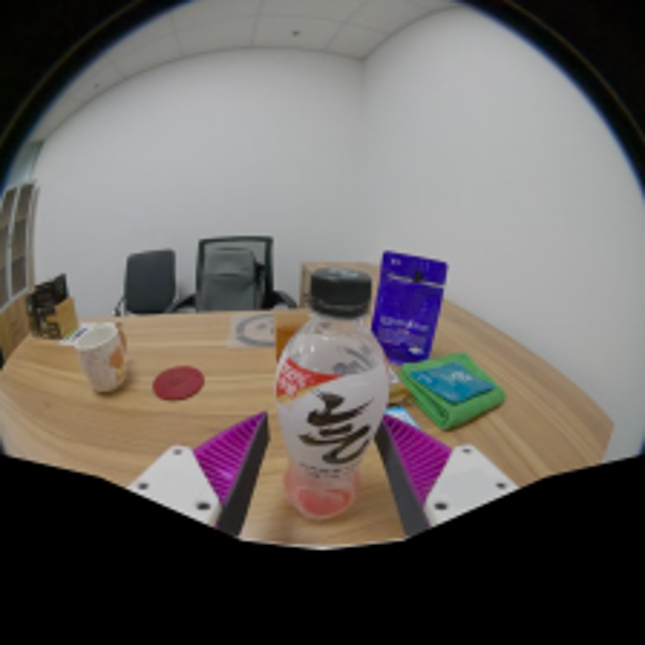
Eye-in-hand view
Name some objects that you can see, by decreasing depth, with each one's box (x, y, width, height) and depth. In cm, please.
- cardboard box: [299, 262, 81, 52], 136.5 cm
- black office chair: [115, 251, 61, 66], 124.5 cm
- black office chair: [176, 236, 121, 75], 113.9 cm
- purple pouch: [371, 251, 75, 112], 42.0 cm
- red round coaster: [153, 366, 51, 34], 33.3 cm
- blue packet: [412, 363, 80, 40], 33.0 cm
- green cloth: [397, 354, 110, 75], 28.2 cm

